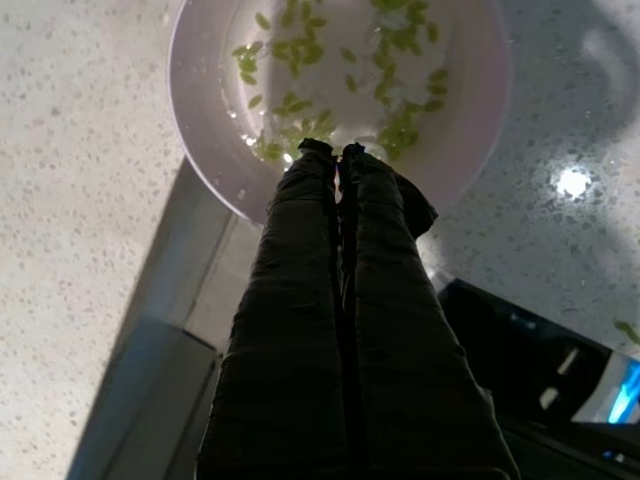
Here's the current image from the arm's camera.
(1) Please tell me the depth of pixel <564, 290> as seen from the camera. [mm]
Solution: 280 millimeters
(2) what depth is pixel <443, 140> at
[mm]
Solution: 249 millimeters
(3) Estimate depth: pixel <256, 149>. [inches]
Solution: 10.4 inches
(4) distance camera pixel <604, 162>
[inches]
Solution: 10.1 inches
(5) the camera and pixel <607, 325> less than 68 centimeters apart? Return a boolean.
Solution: true
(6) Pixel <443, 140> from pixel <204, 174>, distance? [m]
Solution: 0.101 meters
